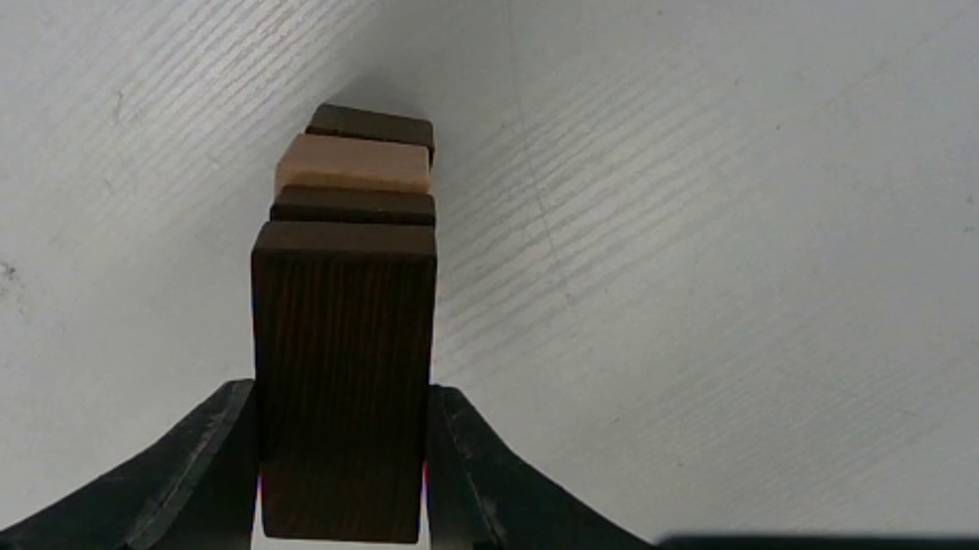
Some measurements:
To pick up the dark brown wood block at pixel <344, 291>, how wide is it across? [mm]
Approximately 29 millimetres.
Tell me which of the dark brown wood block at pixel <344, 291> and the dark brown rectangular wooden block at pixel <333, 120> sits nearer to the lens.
The dark brown wood block is the nearer one.
